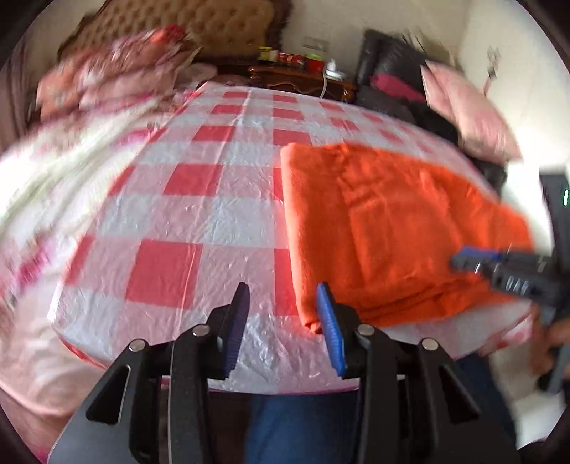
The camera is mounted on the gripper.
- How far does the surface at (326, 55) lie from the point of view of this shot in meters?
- 1.100 m
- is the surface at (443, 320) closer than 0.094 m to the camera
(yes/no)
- no
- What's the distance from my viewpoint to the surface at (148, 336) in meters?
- 0.112 m
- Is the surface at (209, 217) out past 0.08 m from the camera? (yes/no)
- yes
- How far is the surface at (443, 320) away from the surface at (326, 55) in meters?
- 1.603 m
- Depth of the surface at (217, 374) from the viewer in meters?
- 0.062 m
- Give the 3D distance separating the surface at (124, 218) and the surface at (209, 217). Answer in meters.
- 0.088 m
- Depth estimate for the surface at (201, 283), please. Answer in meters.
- 0.144 m
